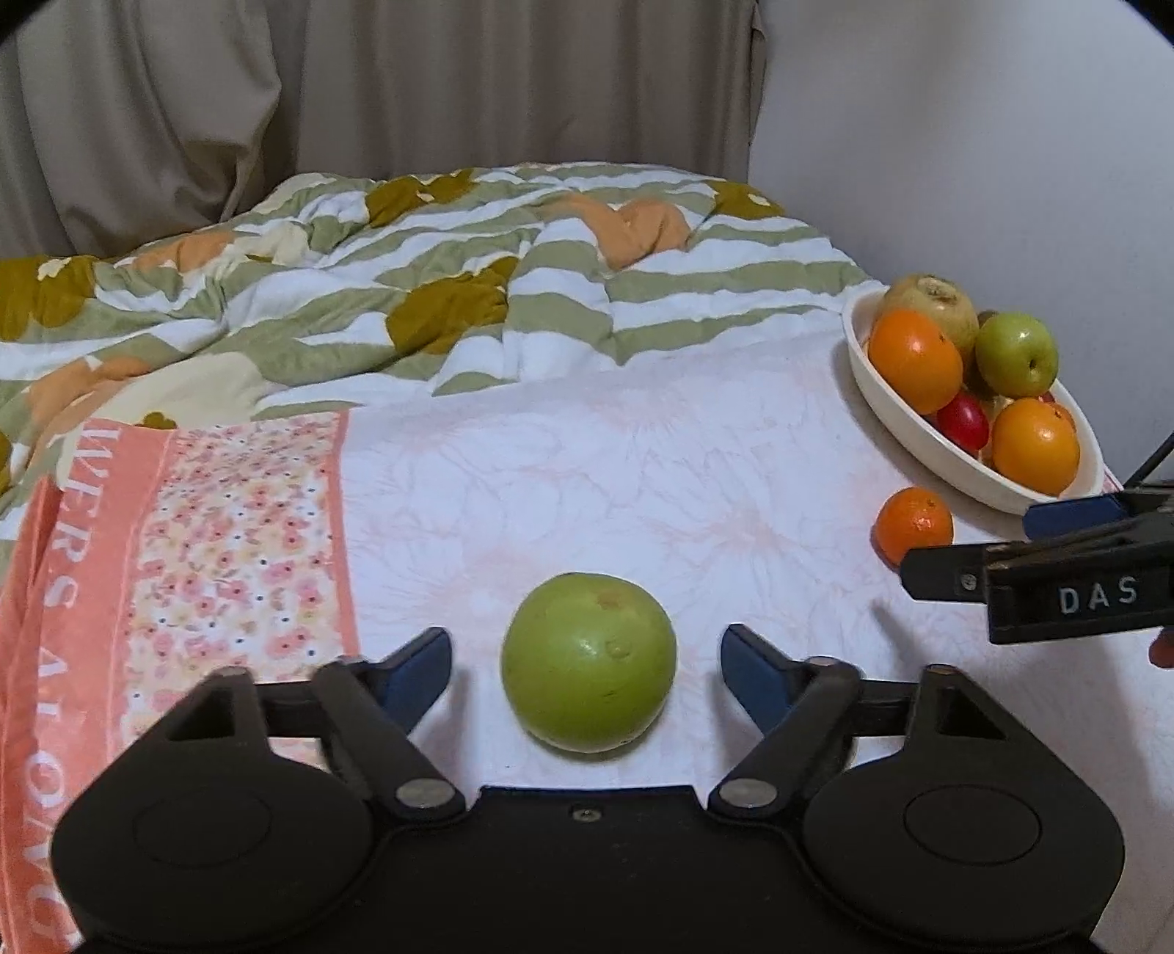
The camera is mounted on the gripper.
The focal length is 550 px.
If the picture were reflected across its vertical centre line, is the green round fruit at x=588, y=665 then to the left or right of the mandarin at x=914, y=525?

right

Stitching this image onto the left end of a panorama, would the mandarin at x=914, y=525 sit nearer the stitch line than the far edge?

yes

